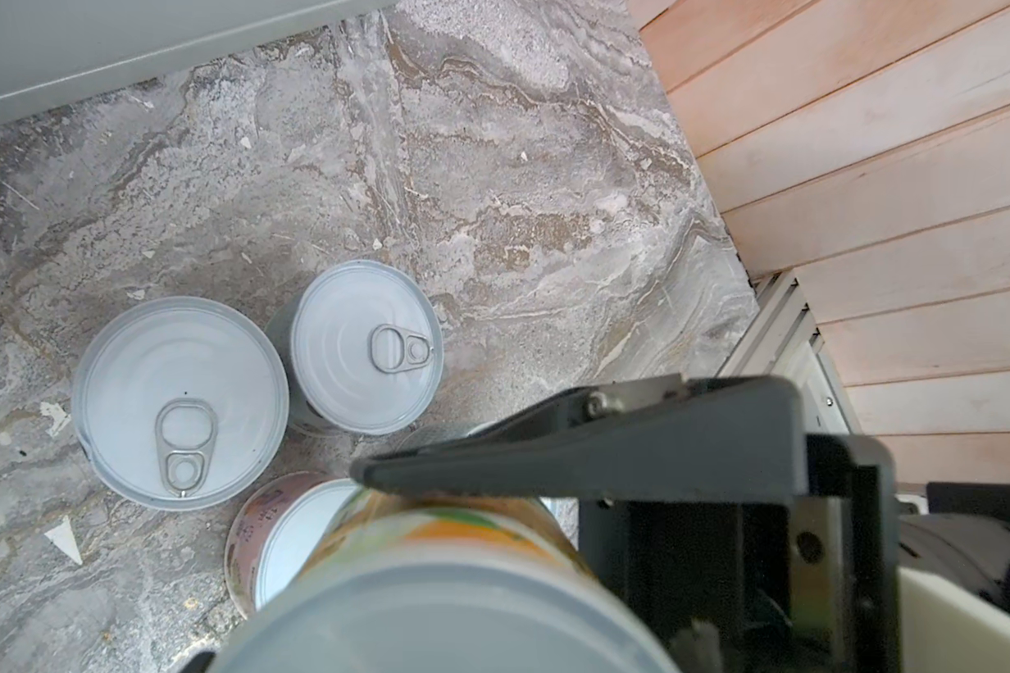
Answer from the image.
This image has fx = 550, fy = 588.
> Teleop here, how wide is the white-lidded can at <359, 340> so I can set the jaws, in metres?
0.076 m
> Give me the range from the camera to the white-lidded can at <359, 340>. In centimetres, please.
24.9 cm
